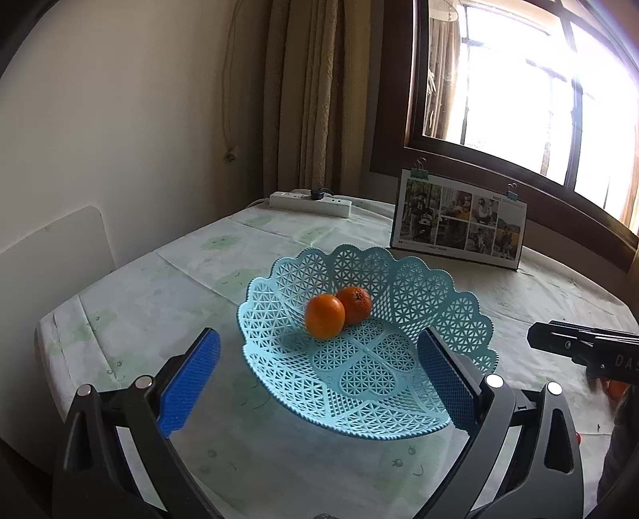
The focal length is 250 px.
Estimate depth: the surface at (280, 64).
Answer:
65.8 cm.
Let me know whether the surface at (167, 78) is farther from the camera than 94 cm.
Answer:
No.
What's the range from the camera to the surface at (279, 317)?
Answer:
22.1 cm.
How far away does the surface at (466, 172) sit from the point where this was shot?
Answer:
70.0 cm.
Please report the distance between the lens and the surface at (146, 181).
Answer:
52.8 cm.
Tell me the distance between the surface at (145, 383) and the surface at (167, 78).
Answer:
75.7 cm.
